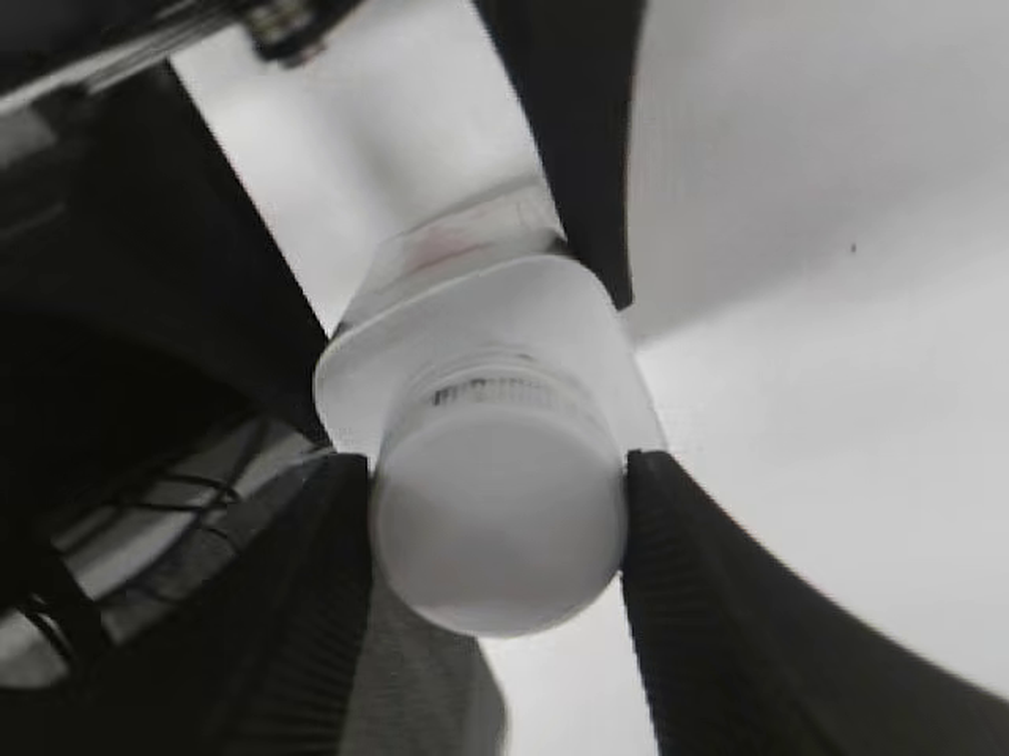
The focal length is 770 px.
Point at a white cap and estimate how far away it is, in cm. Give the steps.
Pixel: (498, 520)
Edges: (498, 356), (498, 635)
Apparent size = 635 − 356 = 279 px
True size ≈ 4.3 cm
Depth = focal length × true size ÷ apparent size = 770 × 4.3 ÷ 279 = 11.9 cm
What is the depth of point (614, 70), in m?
0.113
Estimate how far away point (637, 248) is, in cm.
22.7
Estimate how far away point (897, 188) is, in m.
0.218
